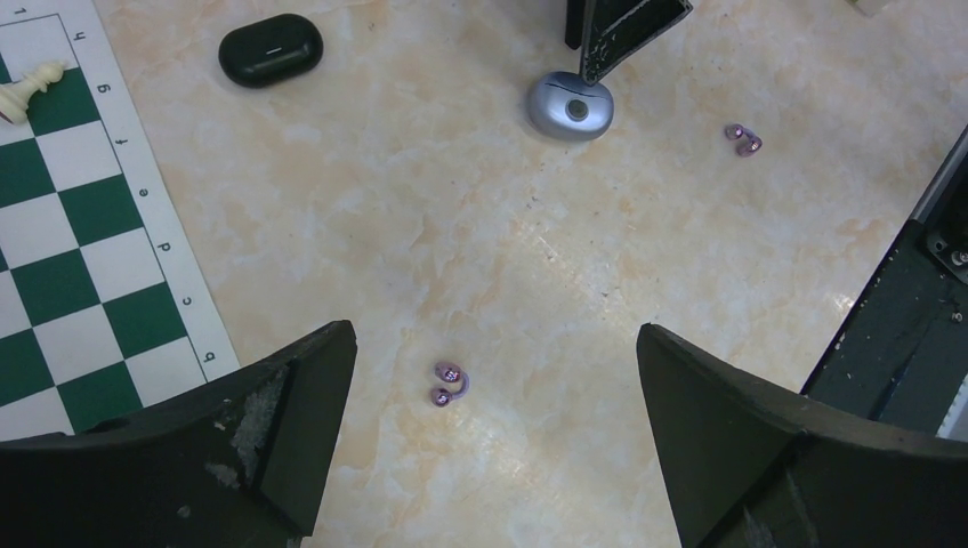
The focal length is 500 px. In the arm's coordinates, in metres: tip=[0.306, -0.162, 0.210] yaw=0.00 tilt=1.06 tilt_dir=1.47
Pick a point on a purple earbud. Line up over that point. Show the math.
Purple earbud: pixel (449, 376)
Going straight down, the gripper lands at: (440, 352)
Offset right in the image ~ 0.006 m
Offset up in the image ~ -0.016 m
Image right, in the arm's axes = (cos(yaw), sin(yaw)) = (cos(0.00), sin(0.00)) = (1.000, 0.000)
Image up, in the arm's axes = (-sin(yaw), cos(yaw)) = (0.000, 1.000)
Move = offset right * image right + offset up * image up = 0.006 * (1.000, 0.000) + (-0.016) * (0.000, 1.000) = (0.006, -0.016) m
Target = tip + move = (0.306, -0.162) + (0.006, -0.016) = (0.312, -0.178) m
Length of the move = sqrt(0.006**2 + (-0.016)**2) = 0.017 m
Already lined up (within 0.02 m)? 0.017 < 0.02, so yes
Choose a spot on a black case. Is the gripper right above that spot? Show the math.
Black case: pixel (271, 50)
Going straight down, the gripper lands at: (440, 352)
Offset right in the image ~ -0.118 m
Offset up in the image ~ 0.191 m
Image right, in the arm's axes = (cos(yaw), sin(yaw)) = (cos(0.00), sin(0.00)) = (1.000, 0.000)
Image up, in the arm's axes = (-sin(yaw), cos(yaw)) = (0.000, 1.000)
Move = offset right * image right + offset up * image up = -0.118 * (1.000, 0.000) + 0.191 * (0.000, 1.000) = (-0.118, 0.191) m
Target = tip + move = (0.306, -0.162) + (-0.118, 0.191) = (0.188, 0.029) m
Length of the move = sqrt((-0.118)**2 + 0.191**2) = 0.225 m
Lined up (within 0.02 m)? 0.225 >= 0.02, so no
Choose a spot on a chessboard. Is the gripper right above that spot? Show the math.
Chessboard: pixel (69, 287)
Going straight down, the gripper lands at: (440, 352)
Offset right in the image ~ -0.226 m
Offset up in the image ~ 0.035 m
Image right, in the arm's axes = (cos(yaw), sin(yaw)) = (cos(0.00), sin(0.00)) = (1.000, 0.000)
Image up, in the arm's axes = (-sin(yaw), cos(yaw)) = (0.000, 1.000)
Move = offset right * image right + offset up * image up = -0.226 * (1.000, 0.000) + 0.035 * (0.000, 1.000) = (-0.226, 0.035) m
Target = tip + move = (0.306, -0.162) + (-0.226, 0.035) = (0.080, -0.127) m
Length of the move = sqrt((-0.226)**2 + 0.035**2) = 0.229 m
Lined up (within 0.02 m)? 0.229 >= 0.02, so no
